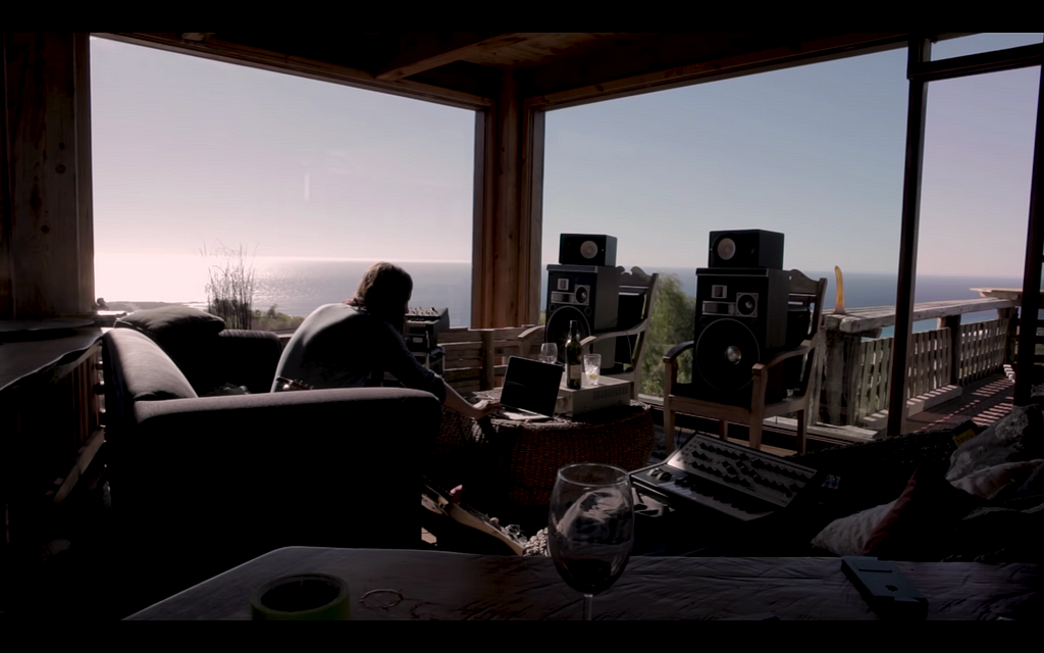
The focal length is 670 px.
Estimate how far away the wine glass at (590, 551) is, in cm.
61.2
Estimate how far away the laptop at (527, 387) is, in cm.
289.3
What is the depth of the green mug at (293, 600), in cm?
51.5
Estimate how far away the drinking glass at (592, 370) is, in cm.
318.8
